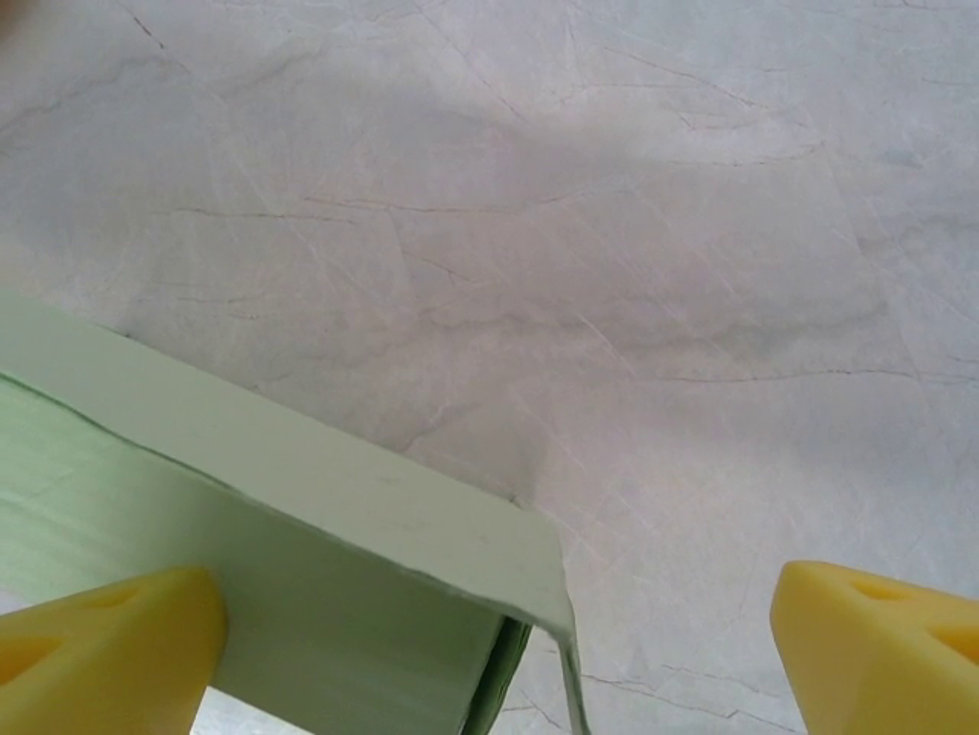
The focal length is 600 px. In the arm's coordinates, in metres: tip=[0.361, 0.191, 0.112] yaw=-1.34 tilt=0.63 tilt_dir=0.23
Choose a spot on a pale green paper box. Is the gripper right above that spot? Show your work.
Pale green paper box: pixel (386, 585)
Spot straight below the gripper: (492, 596)
Gap right in the image ~ -0.016 m
Gap up in the image ~ 0.002 m
Image right, in the arm's axes = (cos(yaw), sin(yaw)) = (cos(-1.34), sin(-1.34)) = (0.229, -0.973)
Image up, in the arm's axes = (-sin(yaw), cos(yaw)) = (0.973, 0.229)
Move = gap right * image right + gap up * image up = -0.016 * (0.229, -0.973) + 0.002 * (0.973, 0.229) = (-0.002, 0.016) m
Target = tip + move = (0.361, 0.191) + (-0.002, 0.016) = (0.359, 0.207) m
Length of the move = sqrt((-0.002)**2 + 0.016**2) = 0.016 m
Lined up (within 0.02 m)? 0.016 < 0.02, so yes
